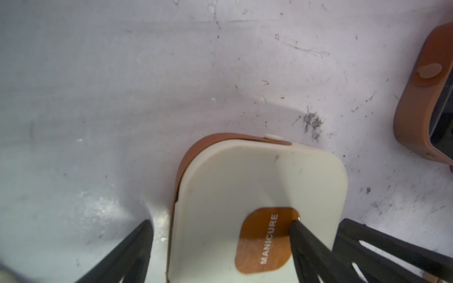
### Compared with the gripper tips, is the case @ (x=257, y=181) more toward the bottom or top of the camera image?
The case @ (x=257, y=181) is nearer the top of the camera image than the gripper tips.

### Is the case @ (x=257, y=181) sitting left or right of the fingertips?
From what I can see, right.

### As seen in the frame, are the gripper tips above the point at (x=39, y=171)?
No.

